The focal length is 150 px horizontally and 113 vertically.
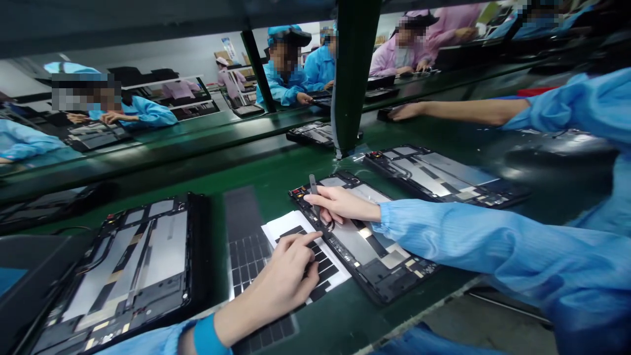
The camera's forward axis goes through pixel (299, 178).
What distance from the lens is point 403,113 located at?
55.4cm

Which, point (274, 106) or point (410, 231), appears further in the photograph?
point (274, 106)

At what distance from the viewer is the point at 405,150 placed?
15.35 inches

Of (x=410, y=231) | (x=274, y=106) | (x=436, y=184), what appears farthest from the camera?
(x=274, y=106)

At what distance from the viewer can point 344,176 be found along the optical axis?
1.117ft

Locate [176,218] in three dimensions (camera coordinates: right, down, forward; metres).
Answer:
(-0.220, 0.095, 0.275)

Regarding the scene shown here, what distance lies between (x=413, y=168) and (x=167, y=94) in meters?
4.507

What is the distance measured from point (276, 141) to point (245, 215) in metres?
0.430

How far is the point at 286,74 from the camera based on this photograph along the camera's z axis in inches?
36.87

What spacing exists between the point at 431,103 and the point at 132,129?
143.1 cm

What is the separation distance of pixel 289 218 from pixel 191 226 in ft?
0.551

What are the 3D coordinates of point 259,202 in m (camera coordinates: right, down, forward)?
(-0.090, 0.072, 0.345)

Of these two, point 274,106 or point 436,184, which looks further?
point 274,106

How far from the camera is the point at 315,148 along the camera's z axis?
52.1cm

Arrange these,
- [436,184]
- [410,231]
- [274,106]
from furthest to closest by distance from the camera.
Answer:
[274,106], [436,184], [410,231]

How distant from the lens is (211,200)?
36.3cm

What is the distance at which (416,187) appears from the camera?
288 mm

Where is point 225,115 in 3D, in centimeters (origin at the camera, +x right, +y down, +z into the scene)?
(-115.1, -130.3, 240.9)

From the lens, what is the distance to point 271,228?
28.2 centimetres

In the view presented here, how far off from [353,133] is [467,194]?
0.262 m

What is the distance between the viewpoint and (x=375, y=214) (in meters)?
0.207

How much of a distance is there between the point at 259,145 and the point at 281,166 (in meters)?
0.231
